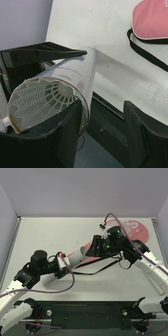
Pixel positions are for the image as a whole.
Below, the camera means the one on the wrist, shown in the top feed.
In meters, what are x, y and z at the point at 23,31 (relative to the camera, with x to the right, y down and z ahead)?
(-0.247, -0.217, 0.667)

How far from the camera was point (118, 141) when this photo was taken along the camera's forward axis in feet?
1.56

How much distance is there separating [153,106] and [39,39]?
57.8 centimetres

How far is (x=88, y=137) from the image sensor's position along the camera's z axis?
576 millimetres

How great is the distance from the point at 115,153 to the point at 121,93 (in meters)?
0.20

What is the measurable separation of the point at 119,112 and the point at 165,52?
0.22 meters

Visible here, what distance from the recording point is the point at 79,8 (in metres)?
0.54

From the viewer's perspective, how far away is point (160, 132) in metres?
0.06

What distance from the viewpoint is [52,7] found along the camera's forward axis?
64.9 centimetres

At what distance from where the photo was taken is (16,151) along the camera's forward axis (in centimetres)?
4.8

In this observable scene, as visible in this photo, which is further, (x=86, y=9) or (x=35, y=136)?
(x=86, y=9)

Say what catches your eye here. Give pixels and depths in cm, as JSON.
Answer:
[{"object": "shuttlecock", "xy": [45, 98], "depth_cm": 17.6}]

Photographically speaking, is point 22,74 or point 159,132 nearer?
point 159,132

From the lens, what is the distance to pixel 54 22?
2.126ft

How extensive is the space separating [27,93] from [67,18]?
0.51m

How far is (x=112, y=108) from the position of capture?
484 millimetres

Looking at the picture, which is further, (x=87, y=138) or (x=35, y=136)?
(x=87, y=138)

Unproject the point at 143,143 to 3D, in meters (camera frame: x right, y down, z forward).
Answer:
(0.029, 0.030, 0.072)
